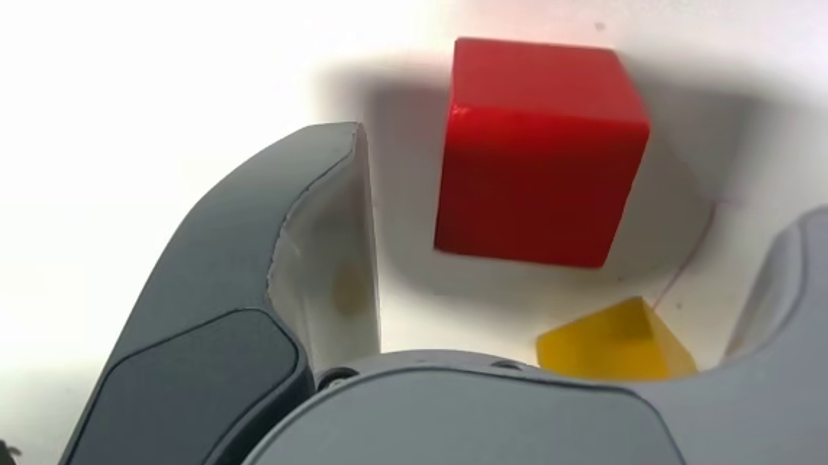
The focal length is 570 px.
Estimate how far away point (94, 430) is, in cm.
6.3
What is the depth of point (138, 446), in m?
0.06
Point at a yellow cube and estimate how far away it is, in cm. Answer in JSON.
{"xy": [614, 339], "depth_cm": 17.9}
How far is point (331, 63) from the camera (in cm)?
15.6
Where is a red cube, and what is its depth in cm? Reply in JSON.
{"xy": [538, 151], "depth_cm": 11.1}
